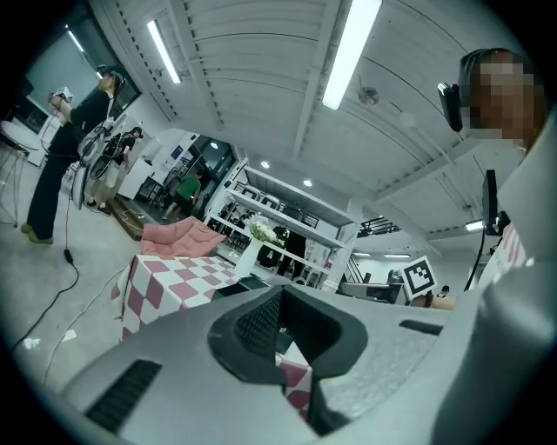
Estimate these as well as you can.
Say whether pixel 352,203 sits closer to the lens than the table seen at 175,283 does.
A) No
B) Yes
A
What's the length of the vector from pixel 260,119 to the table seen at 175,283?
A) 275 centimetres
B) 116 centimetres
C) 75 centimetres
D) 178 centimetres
A
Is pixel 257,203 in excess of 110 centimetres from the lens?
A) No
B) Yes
B
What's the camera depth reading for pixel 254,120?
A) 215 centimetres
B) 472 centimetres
A
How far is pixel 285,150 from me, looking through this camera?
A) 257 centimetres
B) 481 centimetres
A
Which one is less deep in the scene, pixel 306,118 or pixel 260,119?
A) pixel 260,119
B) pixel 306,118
B
